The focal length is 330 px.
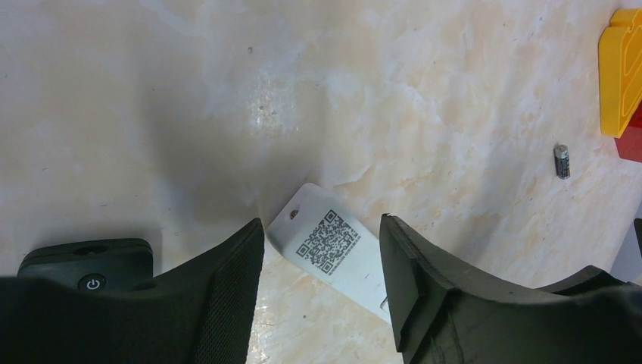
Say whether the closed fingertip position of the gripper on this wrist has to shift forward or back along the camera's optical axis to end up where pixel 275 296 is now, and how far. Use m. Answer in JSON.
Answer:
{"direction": "forward", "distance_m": 0.027}

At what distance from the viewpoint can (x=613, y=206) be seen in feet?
1.584

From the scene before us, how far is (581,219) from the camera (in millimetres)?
420

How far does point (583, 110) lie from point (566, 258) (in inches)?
9.05

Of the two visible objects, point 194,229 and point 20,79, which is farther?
point 194,229

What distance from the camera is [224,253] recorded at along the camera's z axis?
0.332 ft

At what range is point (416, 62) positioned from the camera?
17.6 cm

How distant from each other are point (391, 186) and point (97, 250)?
0.148 m

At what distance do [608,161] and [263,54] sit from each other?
1.521 feet

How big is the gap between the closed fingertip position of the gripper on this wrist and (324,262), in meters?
0.021

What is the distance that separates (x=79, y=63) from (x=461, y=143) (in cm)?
20.9

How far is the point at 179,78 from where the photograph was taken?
0.117 metres

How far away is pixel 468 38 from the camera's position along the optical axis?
0.631 feet

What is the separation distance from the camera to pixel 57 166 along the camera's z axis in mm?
106

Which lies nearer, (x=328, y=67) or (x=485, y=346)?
(x=485, y=346)

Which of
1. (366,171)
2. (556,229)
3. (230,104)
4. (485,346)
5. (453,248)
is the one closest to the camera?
(485,346)

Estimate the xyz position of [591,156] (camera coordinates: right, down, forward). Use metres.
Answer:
(0.300, -0.029, 0.366)

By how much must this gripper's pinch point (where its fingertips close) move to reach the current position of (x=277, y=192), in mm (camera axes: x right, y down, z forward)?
(-23, -14, 6)

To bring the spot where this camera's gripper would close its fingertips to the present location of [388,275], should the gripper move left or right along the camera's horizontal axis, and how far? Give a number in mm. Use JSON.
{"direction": "right", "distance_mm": 25}

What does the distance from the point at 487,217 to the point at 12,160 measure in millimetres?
297

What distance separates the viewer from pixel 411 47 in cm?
17.1

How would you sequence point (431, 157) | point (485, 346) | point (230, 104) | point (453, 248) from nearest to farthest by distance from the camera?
1. point (485, 346)
2. point (230, 104)
3. point (431, 157)
4. point (453, 248)

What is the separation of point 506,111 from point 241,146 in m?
0.201

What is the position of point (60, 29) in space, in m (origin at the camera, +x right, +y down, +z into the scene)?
(-0.079, -0.045, 0.096)

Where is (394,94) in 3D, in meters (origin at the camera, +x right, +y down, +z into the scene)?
(0.037, -0.047, 0.175)

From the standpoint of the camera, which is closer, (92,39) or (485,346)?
(485,346)

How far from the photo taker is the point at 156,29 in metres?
0.109
